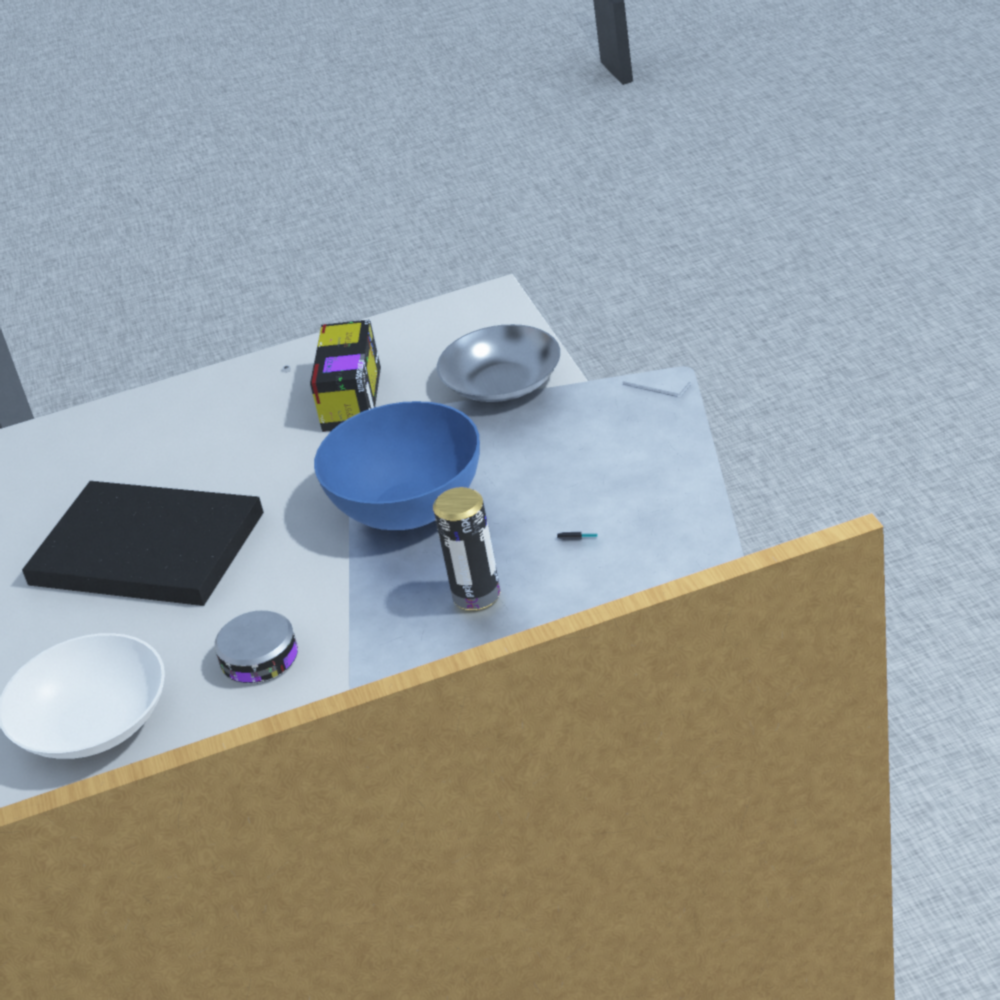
Seen from the camera, the box near (344, 372) lies at a depth of 2.3 m.
Measured from the camera, the bowl near (82, 695) is 2.0 m away.
The picture puts the can near (256, 647) at a depth of 2.0 m.
Straight-line distance, the box near (344, 372) to the bowl near (82, 695): 0.5 m.
The camera sees the point at (898, 470) at a depth of 3.4 m.
